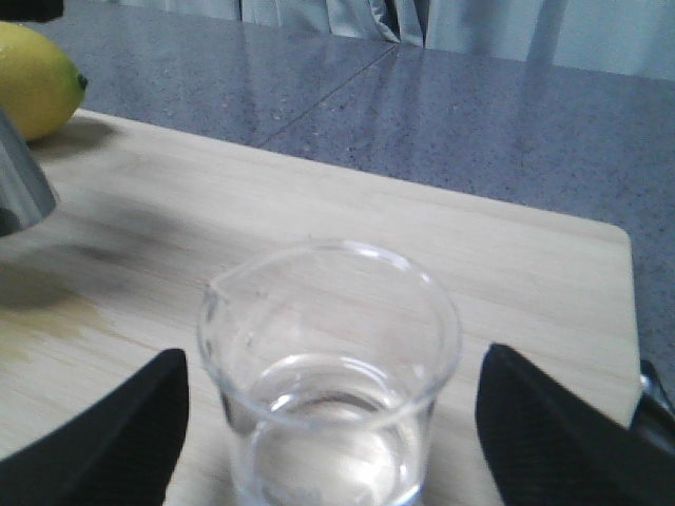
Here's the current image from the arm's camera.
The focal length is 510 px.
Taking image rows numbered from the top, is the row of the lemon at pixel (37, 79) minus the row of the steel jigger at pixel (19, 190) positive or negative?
negative
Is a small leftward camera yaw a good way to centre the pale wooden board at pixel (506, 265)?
no
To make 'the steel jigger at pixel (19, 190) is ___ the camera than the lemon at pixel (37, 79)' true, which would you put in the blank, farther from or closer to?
closer to
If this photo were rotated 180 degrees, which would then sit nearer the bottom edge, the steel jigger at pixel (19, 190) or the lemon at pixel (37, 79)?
the lemon
